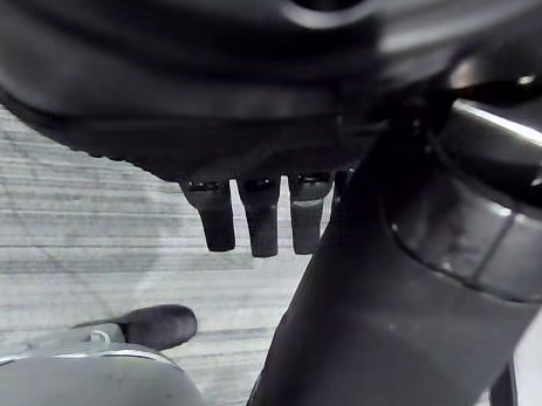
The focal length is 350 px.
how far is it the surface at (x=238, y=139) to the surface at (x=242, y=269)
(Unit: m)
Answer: It's about 0.552 m.
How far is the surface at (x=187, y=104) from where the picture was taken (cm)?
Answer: Depth: 6.0 cm.
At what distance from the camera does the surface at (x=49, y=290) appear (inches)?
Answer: Close to 21.2 in.
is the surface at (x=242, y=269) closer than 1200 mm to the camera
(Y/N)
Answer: Y
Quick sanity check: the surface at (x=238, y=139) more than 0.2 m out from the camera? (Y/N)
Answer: N
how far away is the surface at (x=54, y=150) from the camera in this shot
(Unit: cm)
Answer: Maybe 57.0 cm.
